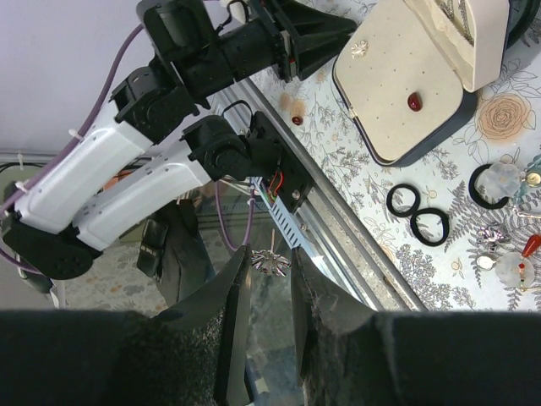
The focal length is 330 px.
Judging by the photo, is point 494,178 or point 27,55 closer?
point 494,178

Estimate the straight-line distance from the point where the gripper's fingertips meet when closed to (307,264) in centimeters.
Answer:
3.2

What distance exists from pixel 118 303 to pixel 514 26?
7.635ft

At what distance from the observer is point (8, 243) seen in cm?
39.1

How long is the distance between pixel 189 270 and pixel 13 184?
0.420 metres

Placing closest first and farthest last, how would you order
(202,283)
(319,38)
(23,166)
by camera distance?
1. (202,283)
2. (319,38)
3. (23,166)

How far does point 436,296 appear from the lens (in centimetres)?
33.7

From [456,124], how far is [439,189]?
0.065 m

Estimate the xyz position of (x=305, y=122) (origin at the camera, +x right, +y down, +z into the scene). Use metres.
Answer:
(0.048, -0.127, 0.498)

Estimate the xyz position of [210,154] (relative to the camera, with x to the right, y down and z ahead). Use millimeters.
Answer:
(-86, -71, 448)

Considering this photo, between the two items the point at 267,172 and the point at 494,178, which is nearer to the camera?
the point at 494,178

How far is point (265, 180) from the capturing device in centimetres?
58.7

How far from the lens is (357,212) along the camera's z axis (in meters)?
0.420

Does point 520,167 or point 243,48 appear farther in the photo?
point 243,48

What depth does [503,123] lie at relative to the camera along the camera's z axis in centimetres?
28.1

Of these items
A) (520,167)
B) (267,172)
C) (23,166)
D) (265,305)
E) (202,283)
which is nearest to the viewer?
(202,283)

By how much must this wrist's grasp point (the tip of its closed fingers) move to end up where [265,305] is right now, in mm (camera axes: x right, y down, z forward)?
(-13, 163, 459)

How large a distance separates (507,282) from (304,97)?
351mm

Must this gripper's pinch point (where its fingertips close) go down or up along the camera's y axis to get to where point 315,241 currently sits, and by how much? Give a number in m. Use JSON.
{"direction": "down", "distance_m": 0.032}

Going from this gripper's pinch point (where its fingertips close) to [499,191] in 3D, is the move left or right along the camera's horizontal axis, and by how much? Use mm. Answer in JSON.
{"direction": "right", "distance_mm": 193}

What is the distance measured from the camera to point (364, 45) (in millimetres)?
355

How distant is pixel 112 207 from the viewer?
1.435ft

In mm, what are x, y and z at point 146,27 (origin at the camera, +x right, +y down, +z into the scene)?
(-125, -177, 323)

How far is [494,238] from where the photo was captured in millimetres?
287

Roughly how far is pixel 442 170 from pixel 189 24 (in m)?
0.294

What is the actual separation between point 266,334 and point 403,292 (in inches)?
12.57

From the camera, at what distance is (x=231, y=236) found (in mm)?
728
